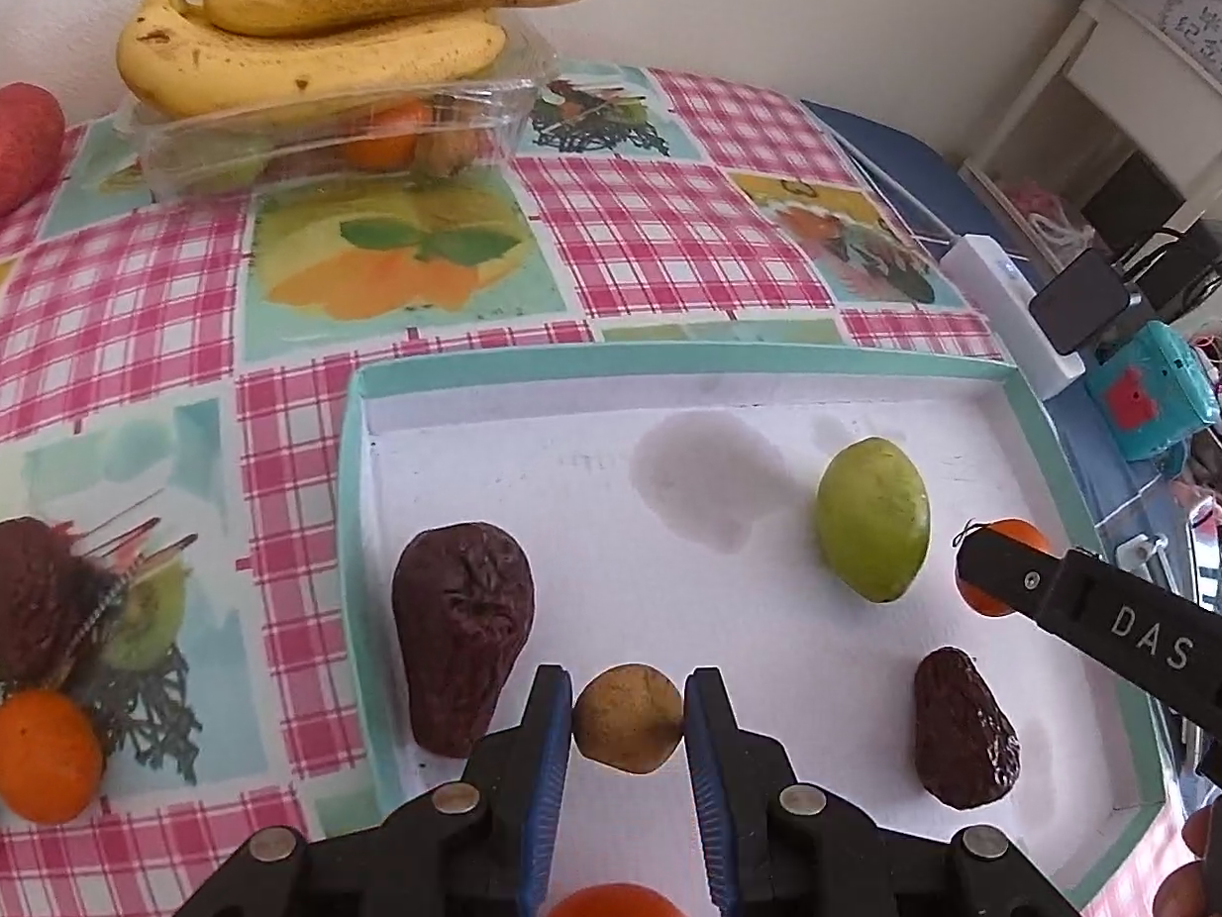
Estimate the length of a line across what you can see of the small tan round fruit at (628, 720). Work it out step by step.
Physical span ≈ 2.1 cm
Endpoints: (613, 766), (646, 666)
Apparent span = √((646 - 613)² + (766 - 666)²) = 105 px
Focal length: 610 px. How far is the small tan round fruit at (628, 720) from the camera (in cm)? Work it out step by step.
Depth = focal length · physical span / apparent span = 610 · 2.1 / 105 = 12.2 cm
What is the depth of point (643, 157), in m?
0.28
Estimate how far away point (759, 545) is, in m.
0.19
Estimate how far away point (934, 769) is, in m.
0.16
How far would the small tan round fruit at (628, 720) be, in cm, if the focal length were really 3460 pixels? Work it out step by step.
Depth = focal length · physical span / apparent span = 3460 · 2.1 / 105 = 69.2 cm
